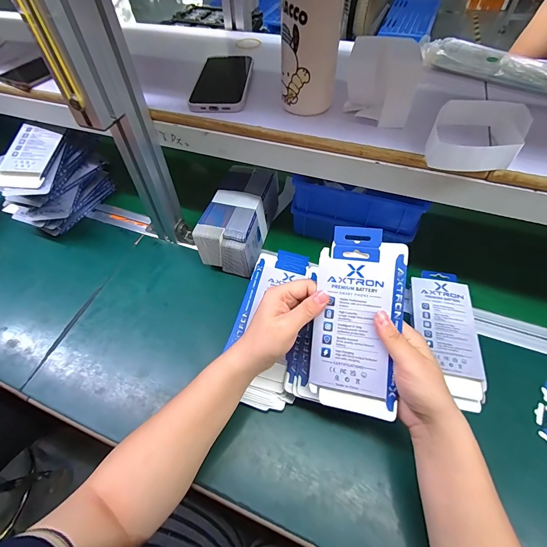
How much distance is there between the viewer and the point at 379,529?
36.6 centimetres

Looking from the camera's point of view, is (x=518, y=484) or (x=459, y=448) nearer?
(x=459, y=448)

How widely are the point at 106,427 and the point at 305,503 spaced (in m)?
0.252

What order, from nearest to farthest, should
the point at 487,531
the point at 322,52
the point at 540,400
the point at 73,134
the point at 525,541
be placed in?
the point at 487,531 < the point at 322,52 < the point at 525,541 < the point at 540,400 < the point at 73,134

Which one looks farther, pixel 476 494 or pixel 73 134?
pixel 73 134

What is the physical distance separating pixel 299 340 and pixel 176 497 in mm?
211

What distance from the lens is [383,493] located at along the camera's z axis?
382 millimetres

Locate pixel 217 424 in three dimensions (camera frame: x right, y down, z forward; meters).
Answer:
(-0.062, 0.160, 0.364)

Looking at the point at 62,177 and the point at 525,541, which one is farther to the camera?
the point at 62,177

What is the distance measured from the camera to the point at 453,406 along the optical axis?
1.043ft

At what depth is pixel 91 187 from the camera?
0.597m

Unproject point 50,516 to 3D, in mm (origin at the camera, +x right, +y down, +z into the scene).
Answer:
(-209, 224, 317)

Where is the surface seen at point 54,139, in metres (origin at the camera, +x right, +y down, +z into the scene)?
(-0.365, -0.225, 0.503)

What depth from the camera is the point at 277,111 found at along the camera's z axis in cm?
39.7

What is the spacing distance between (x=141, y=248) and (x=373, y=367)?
0.429m

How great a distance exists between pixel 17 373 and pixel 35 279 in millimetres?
169

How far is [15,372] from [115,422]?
0.175m

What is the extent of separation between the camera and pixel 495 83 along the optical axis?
1.386 feet

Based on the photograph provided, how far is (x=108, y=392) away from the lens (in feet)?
1.442

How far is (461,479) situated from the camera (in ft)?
1.002

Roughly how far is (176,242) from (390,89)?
0.409 metres

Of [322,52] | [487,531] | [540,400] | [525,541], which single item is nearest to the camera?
[487,531]

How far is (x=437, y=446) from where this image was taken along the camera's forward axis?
1.049 ft
